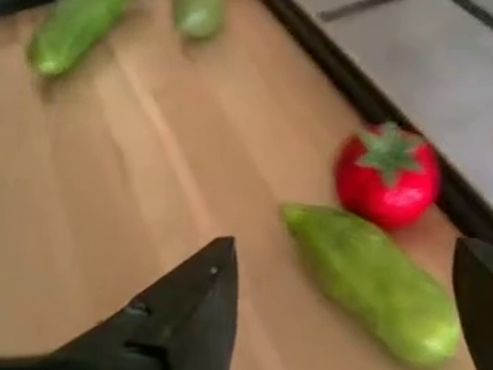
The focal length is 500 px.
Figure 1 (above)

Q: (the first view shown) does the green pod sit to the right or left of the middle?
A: Right.
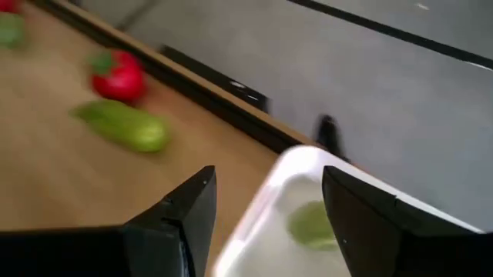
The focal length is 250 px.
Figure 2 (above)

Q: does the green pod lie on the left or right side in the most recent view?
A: Left.
